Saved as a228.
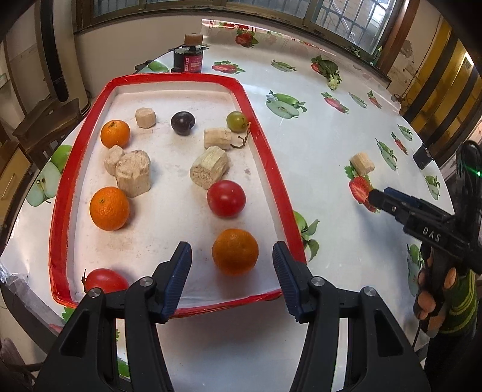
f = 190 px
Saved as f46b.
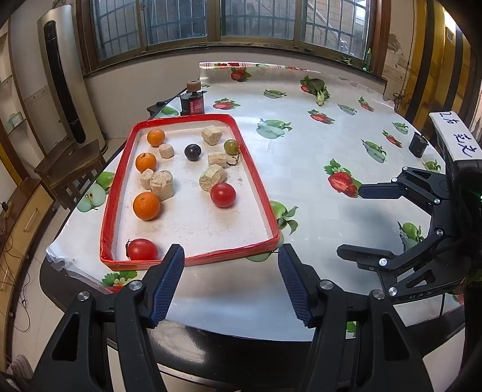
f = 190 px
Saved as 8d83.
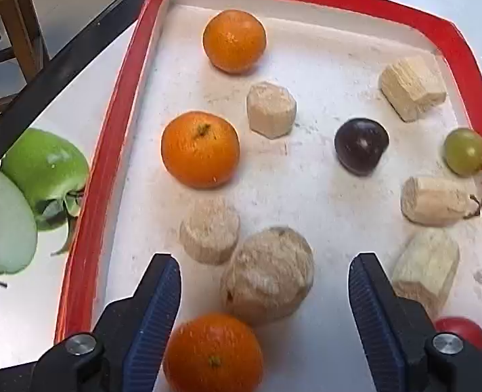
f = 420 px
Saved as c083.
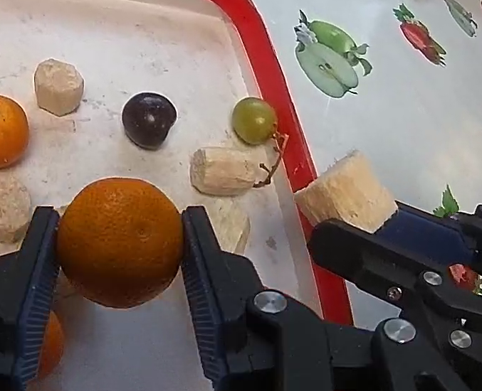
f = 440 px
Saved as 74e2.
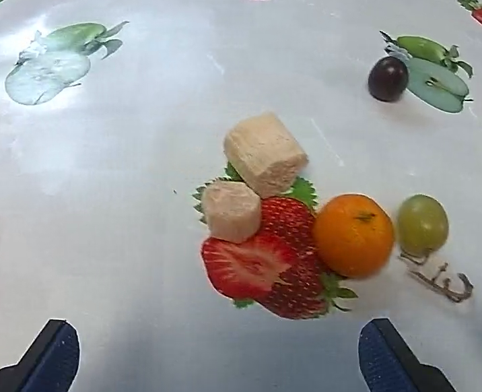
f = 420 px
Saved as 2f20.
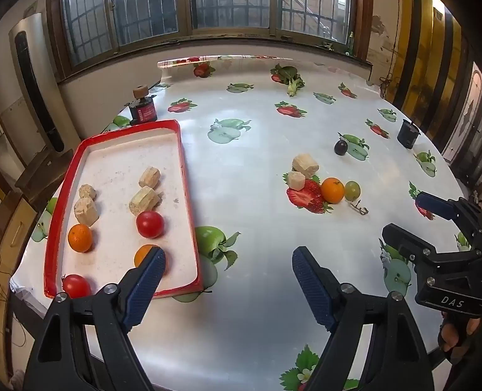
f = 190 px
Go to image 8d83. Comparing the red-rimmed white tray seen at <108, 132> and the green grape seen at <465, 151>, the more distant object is the green grape.
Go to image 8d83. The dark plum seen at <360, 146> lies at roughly nineteen centimetres from the camera.
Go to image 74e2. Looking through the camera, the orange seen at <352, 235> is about sixteen centimetres away.
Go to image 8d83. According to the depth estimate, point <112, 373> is eight centimetres from the camera.
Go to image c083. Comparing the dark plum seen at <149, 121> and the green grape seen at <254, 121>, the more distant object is the green grape.
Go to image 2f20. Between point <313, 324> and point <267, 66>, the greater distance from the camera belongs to point <267, 66>.
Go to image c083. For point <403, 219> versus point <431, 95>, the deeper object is point <431, 95>.
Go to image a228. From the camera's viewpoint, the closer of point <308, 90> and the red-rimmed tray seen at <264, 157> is the red-rimmed tray seen at <264, 157>.
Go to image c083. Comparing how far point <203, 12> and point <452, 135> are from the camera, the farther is point <452, 135>.
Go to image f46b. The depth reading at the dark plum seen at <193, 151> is thirty centimetres.
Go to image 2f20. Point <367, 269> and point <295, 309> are ten centimetres apart.
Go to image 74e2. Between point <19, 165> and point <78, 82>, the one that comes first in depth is point <19, 165>.
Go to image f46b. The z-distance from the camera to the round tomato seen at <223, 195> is twenty-three centimetres.
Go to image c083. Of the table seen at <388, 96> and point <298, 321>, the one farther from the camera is the table seen at <388, 96>.
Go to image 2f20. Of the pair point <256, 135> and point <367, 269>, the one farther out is point <256, 135>.
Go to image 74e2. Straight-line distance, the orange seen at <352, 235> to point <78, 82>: nineteen centimetres.
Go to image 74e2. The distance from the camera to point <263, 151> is eighteen centimetres.
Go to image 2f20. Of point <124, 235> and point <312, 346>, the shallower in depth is point <312, 346>.
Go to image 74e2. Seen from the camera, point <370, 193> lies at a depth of twenty centimetres.
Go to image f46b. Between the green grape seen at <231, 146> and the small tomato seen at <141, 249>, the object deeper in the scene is the green grape.
